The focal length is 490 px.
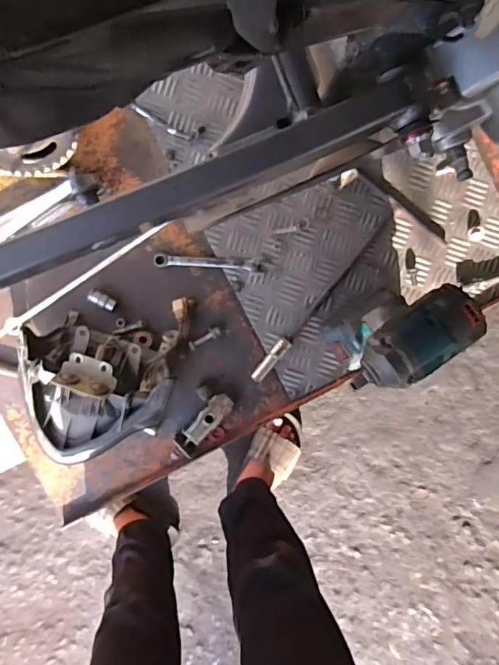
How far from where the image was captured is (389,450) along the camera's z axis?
1.147 m

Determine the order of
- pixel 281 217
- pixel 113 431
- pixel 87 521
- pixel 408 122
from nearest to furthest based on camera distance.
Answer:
pixel 408 122 < pixel 113 431 < pixel 281 217 < pixel 87 521

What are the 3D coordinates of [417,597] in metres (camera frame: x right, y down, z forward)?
(0.412, 0.650, 1.208)

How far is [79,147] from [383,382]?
1.708ft

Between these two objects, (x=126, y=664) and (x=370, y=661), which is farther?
(x=370, y=661)

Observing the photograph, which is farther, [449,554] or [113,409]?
[449,554]

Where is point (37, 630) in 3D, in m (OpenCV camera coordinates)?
(-0.520, 0.729, 1.212)

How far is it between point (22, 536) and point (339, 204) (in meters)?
1.084

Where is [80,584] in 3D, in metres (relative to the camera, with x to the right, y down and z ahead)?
(-0.406, 0.605, 1.186)

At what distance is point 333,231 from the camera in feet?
2.267

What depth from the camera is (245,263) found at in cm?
69.7

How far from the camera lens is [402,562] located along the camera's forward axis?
3.731 ft

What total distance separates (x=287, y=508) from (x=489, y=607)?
566 millimetres

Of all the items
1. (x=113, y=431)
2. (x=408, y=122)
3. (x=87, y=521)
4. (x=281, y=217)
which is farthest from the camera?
(x=87, y=521)

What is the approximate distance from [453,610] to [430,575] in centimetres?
12.6

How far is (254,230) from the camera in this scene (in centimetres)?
69.0

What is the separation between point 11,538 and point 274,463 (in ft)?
2.220

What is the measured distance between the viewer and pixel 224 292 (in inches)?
27.66

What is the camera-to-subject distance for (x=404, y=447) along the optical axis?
3.748 ft

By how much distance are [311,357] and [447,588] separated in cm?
86.2

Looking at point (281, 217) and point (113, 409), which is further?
point (281, 217)

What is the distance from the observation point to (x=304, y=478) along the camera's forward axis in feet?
3.841

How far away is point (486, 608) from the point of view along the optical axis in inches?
47.44
